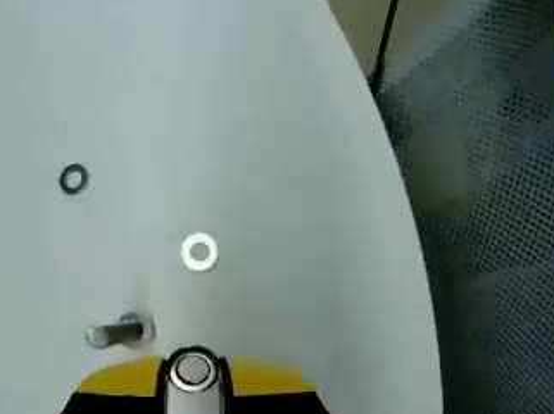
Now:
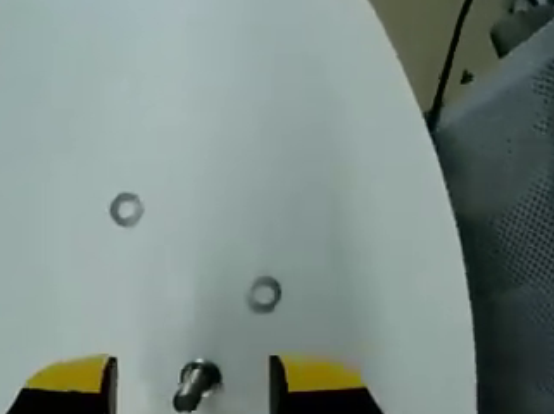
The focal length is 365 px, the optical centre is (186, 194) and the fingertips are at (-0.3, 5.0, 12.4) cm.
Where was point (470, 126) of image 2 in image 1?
[413, 85]
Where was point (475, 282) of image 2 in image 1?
[432, 259]
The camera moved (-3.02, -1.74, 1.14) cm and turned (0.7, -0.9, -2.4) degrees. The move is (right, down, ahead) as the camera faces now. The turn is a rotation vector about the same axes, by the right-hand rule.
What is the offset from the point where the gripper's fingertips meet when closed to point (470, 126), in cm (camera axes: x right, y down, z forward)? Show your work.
In image 1: (413, 85)
Lens distortion: too large to triangulate
Estimated depth ≈ 17.3 cm
Right of the camera ≈ 17.6 cm
Down from the camera ≈ -4.2 cm
Offset = (right, down, depth) − fingertips = (17.6, -4.2, 17.3) − (-0.3, 5.0, 12.4) = (17.9, -9.2, 4.9) cm
Between the fingers? no
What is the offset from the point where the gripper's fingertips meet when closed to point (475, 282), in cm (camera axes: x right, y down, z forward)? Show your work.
In image 1: (432, 259)
Lens distortion: too large to triangulate
Estimated depth ≈ 18.2 cm
Right of the camera ≈ 19.3 cm
Down from the camera ≈ 5.8 cm
Offset = (right, down, depth) − fingertips = (19.3, 5.8, 18.2) − (-0.3, 5.0, 12.4) = (19.6, 0.8, 5.8) cm
Between the fingers? no
